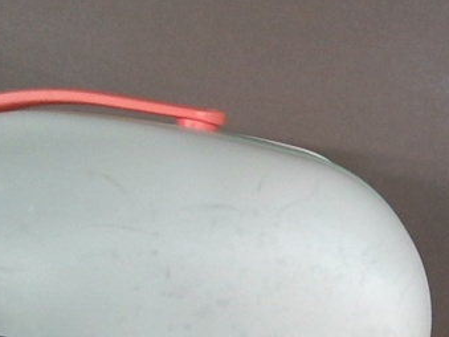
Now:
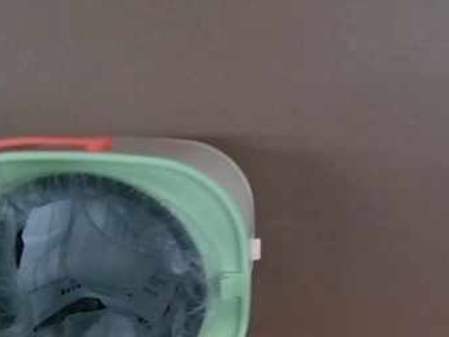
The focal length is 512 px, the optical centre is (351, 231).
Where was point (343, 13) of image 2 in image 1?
out of view
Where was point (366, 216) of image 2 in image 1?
out of view
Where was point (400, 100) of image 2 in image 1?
out of view
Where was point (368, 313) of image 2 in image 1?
out of view
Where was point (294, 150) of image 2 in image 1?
[430, 183]
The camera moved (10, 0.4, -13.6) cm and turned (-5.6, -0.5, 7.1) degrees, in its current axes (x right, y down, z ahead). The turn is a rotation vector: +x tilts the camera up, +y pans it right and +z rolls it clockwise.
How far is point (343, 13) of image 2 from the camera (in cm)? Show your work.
Same point in image 1: out of view, so can't triangulate
Depth ≈ 43.8 cm
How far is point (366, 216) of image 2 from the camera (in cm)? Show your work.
Same point in image 1: out of view, so can't triangulate
Depth ≈ 49.1 cm
